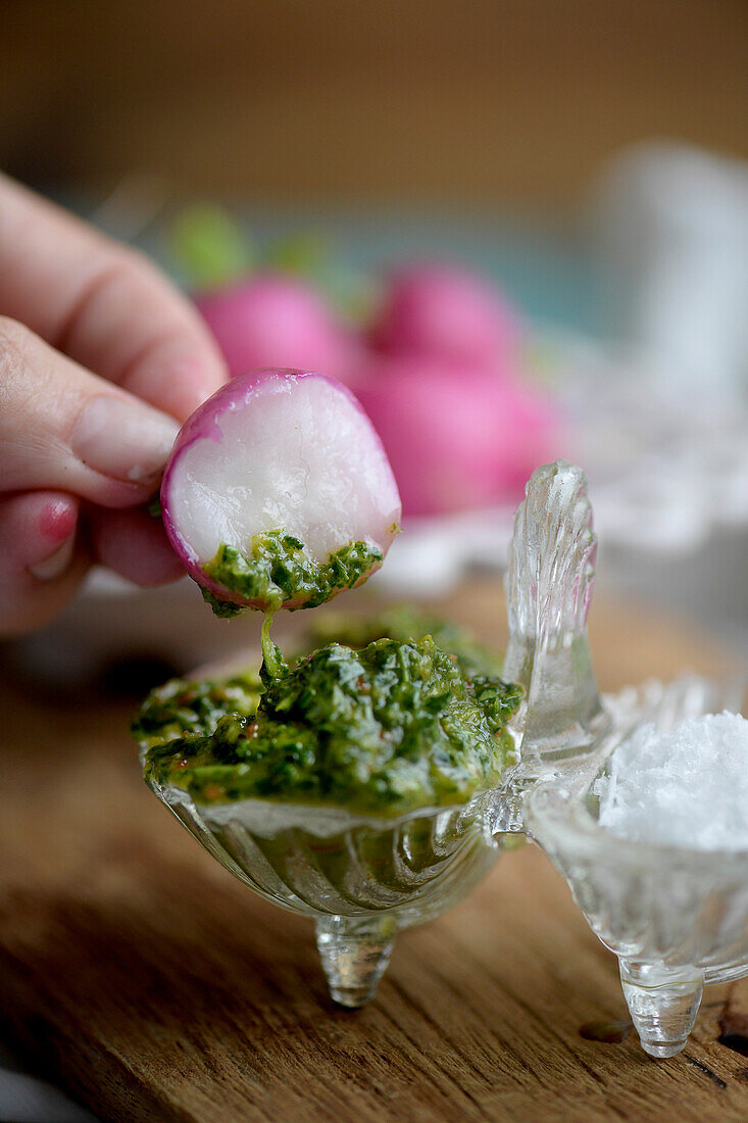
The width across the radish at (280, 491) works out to 3 centimetres.
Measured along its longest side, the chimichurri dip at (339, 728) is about 5 centimetres.
